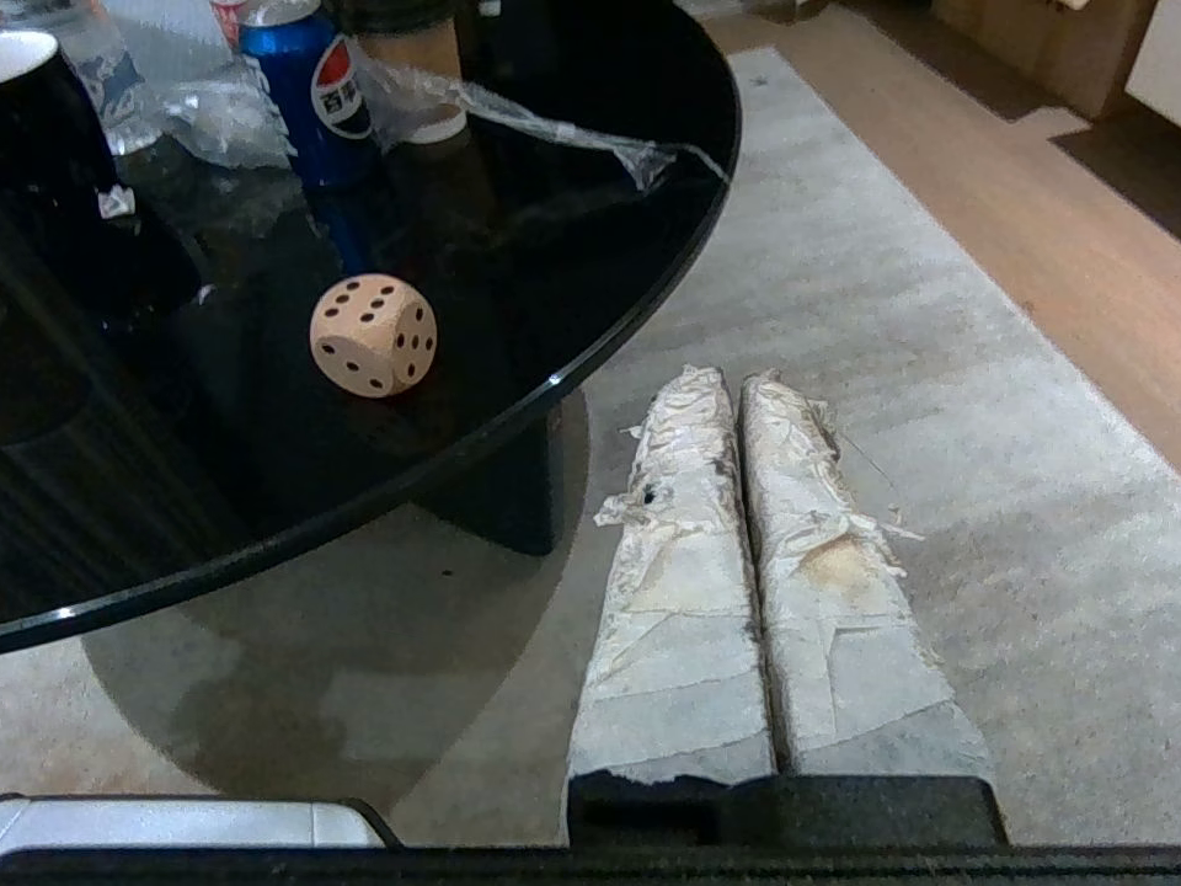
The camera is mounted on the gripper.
**Which side of the image has the blue can at column 293, row 41 in it, right or left?
A: right B: left**
B

**After spinning the image half a turn, is the die at column 374, row 324 on the right-hand side?
A: no B: yes**
B

**Suppose the gripper picks items starting from the bottom of the frame and working up. Which of the blue can at column 293, row 41 or the die at column 374, row 324 does it pick second?
A: the blue can B: the die**
A

**Sweeping sideways from the photo's centre, which direction gets you to the die at column 374, row 324 before you hit the edge, right or left?
A: left B: right**
A

**Where, right or left, would the blue can at column 293, row 41 be in a top-bottom flipped copy of the picture?
A: left B: right**
A

